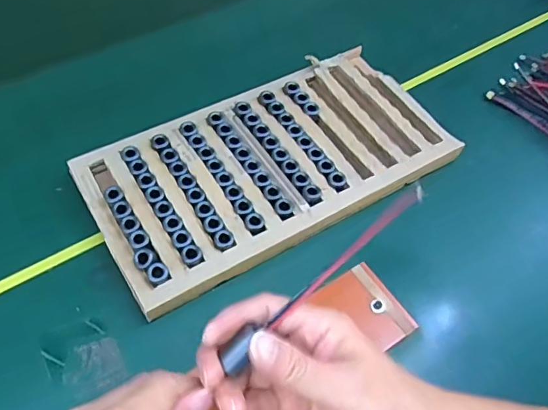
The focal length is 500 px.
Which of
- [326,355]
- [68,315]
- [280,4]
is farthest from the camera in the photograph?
[280,4]

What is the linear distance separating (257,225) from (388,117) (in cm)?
20.5

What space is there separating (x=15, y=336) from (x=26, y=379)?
1.47 inches

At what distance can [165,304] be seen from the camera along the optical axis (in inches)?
16.17

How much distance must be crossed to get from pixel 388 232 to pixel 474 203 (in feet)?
0.356

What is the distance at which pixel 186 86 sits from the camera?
690mm

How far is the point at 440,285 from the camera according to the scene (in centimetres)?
46.4

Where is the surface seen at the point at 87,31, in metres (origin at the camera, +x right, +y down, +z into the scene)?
(-0.321, -0.297, 0.846)

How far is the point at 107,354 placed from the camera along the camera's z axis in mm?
399

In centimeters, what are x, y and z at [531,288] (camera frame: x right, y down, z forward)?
(23.6, 7.7, 47.7)

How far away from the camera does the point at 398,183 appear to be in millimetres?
505

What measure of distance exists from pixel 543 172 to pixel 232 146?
0.348 metres

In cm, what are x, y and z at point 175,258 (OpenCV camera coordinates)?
(-8.4, 4.5, 42.2)

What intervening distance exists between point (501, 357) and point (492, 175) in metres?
0.205

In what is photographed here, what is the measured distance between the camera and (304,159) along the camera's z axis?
49.2cm

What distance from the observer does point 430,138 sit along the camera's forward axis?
0.537 m

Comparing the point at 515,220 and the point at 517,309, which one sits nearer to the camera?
the point at 517,309

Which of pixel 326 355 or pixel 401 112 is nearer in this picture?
pixel 326 355

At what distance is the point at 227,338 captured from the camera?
0.288 meters

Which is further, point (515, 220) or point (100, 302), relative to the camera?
point (515, 220)

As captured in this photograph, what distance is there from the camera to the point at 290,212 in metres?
0.461

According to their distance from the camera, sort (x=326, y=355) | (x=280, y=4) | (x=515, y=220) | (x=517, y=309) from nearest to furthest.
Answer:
(x=326, y=355)
(x=517, y=309)
(x=515, y=220)
(x=280, y=4)

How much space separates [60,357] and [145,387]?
171mm
